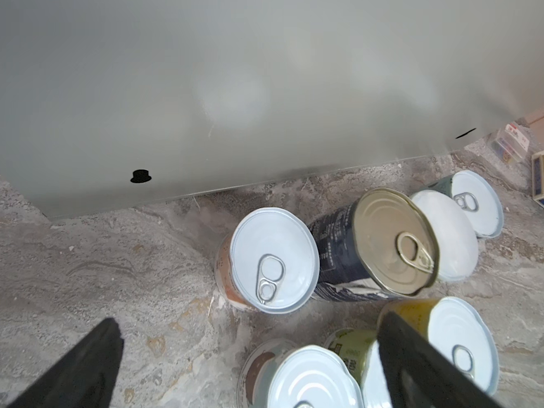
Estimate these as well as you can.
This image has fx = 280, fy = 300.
From where the picture was taken, the navy can @ <374, 239> is about 8 inches away.
For the navy can @ <374, 239>, the width is 4 inches.
The camera sees the keyhole @ <143, 177> at a depth of 8 inches.
